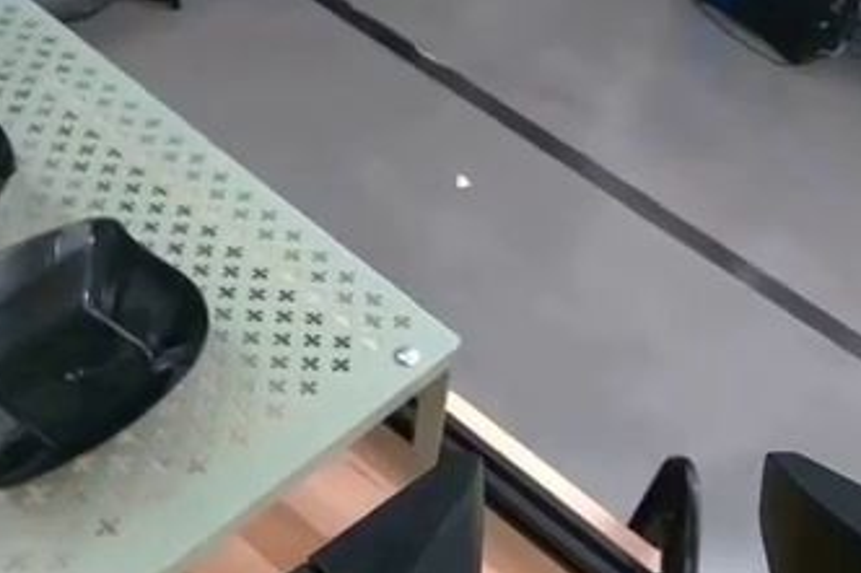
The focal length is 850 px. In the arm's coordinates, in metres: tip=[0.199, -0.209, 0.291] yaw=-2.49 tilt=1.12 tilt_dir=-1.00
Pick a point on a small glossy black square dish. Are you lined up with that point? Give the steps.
Small glossy black square dish: pixel (47, 348)
Spot straight below the gripper: below the picture
Gap right in the picture ~ -0.162 m
Gap up in the picture ~ 0.132 m
Picture right, in the arm's axes = (cos(yaw), sin(yaw)) = (cos(-2.49), sin(-2.49)) = (-0.795, -0.606)
Picture up, in the arm's axes = (-sin(yaw), cos(yaw)) = (0.606, -0.795)
Move = gap right * picture right + gap up * picture up = -0.162 * (-0.795, -0.606) + 0.132 * (0.606, -0.795) = (0.209, -0.007) m
New position = tip + move = (0.199, -0.209) + (0.209, -0.007) = (0.408, -0.216) m
Distance to move = sqrt(0.209**2 + (-0.007)**2) = 0.209 m
Lined up (within 0.02 m)? 0.209 >= 0.02, so no
